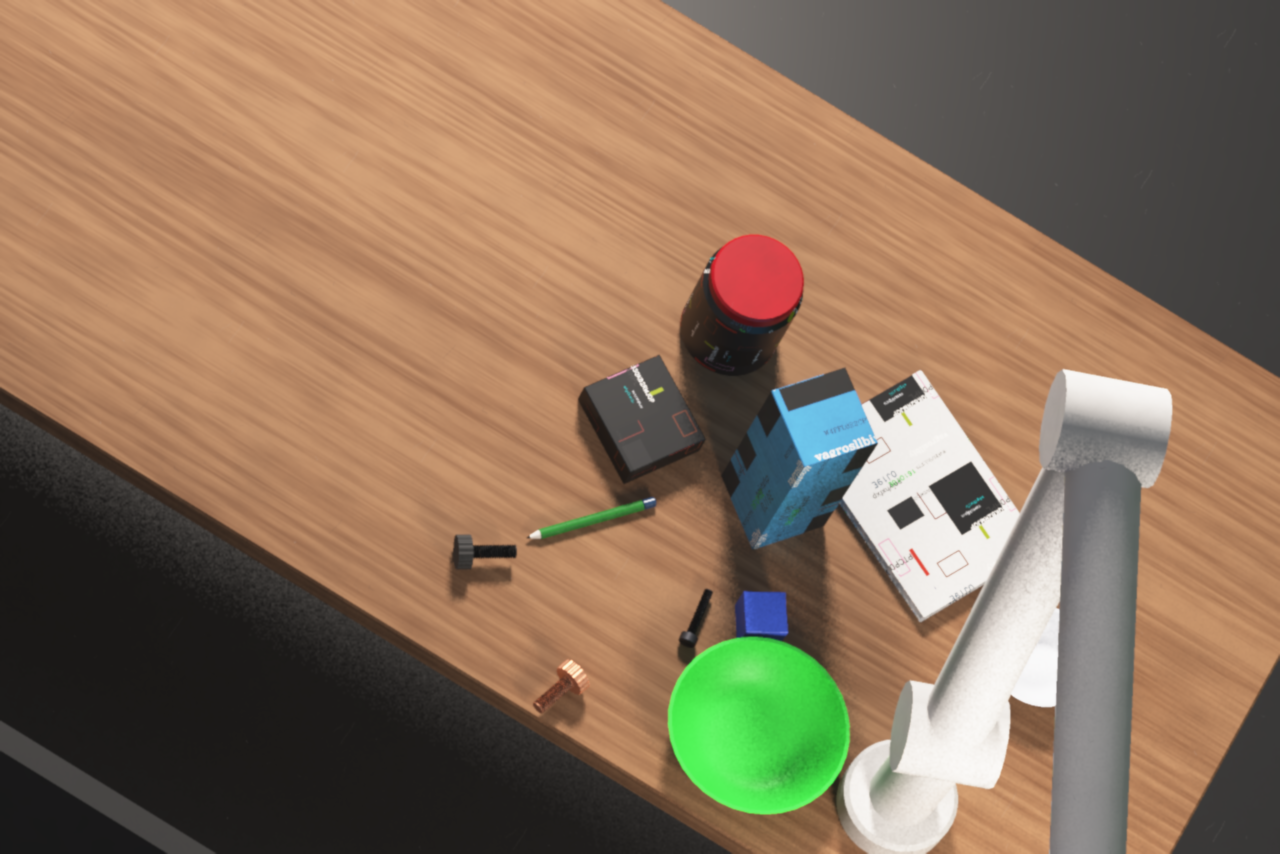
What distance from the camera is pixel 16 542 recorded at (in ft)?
16.739

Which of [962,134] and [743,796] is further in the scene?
[962,134]

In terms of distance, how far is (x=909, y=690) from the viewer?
4.336m

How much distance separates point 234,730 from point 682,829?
16.84 inches

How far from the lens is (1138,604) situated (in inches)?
182.37

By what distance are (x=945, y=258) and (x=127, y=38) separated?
0.722 meters

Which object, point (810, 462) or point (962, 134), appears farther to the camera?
point (962, 134)

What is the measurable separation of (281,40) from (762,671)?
0.680 metres

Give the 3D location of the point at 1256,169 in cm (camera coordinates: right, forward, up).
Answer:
(61.6, 549.7, 25.7)

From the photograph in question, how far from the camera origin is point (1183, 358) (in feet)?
15.497

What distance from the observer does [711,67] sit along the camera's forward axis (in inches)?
186.45

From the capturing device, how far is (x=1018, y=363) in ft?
15.391

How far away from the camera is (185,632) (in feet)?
16.741

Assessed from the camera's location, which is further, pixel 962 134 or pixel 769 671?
pixel 962 134

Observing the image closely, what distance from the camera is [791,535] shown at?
4.587 metres

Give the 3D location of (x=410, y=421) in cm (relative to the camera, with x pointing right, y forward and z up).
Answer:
(-19.0, 456.3, 0.5)

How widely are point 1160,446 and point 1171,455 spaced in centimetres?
72.4
